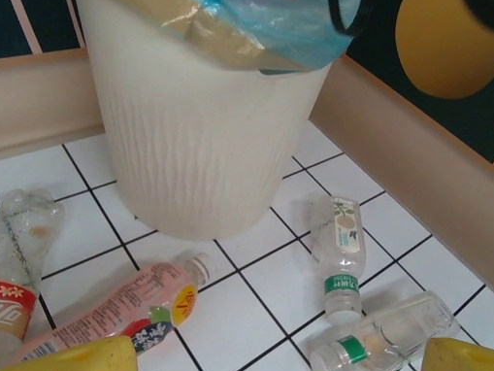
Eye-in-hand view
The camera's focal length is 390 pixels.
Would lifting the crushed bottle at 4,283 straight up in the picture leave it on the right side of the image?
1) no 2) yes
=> 1) no
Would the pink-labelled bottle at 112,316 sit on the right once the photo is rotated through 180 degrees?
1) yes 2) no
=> 1) yes
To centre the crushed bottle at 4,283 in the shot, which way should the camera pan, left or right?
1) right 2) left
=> 2) left
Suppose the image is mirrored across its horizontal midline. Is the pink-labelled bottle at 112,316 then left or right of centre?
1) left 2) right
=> 1) left
